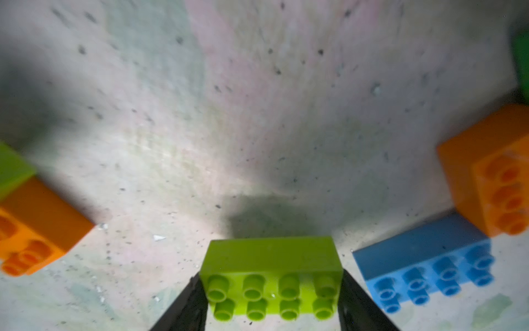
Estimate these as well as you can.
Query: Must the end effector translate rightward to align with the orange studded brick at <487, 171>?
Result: Yes.
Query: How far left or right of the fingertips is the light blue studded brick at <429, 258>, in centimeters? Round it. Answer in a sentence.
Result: The left/right gap between the gripper fingers and the light blue studded brick at <429, 258> measures 9 centimeters to the right.
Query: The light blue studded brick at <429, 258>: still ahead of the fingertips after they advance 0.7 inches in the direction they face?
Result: No.
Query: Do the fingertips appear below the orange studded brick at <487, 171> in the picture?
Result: Yes.
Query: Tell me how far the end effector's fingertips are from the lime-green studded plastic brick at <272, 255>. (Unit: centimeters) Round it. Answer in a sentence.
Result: The separation between the fingertips and the lime-green studded plastic brick at <272, 255> measures 2 centimeters.
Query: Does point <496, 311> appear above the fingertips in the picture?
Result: No.
